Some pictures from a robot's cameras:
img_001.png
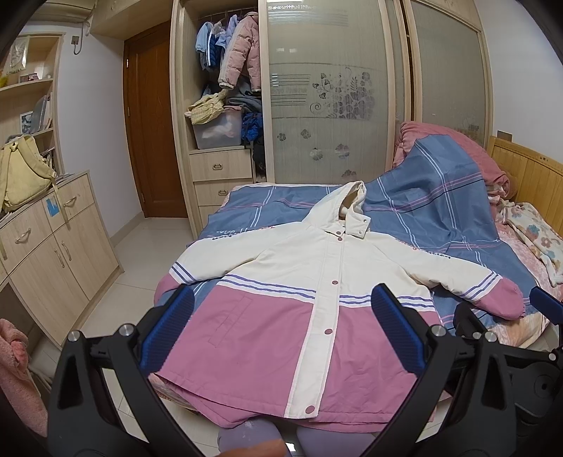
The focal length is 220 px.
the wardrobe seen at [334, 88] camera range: 42 inches
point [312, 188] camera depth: 46 inches
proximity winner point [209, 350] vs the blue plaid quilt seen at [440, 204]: Point [209, 350]
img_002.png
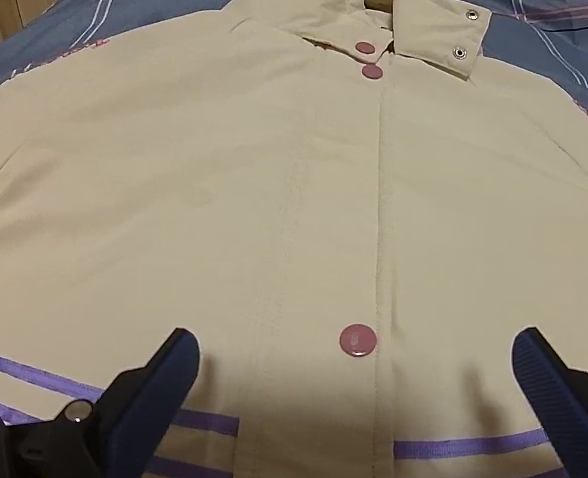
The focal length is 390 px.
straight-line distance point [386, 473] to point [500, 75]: 12 inches
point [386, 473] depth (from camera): 5 inches
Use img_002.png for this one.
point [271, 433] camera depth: 5 inches
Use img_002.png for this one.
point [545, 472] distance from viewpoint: 4 inches
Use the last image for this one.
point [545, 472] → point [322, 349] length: 4 inches
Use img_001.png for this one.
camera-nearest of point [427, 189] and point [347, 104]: Point [427, 189]
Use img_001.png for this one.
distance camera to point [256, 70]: 44 inches
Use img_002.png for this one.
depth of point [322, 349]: 6 inches
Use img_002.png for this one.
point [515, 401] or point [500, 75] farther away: Point [500, 75]
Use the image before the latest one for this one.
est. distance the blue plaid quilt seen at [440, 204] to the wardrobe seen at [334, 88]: 34 inches
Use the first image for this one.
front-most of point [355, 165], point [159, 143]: Point [355, 165]
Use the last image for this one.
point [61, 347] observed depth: 6 inches
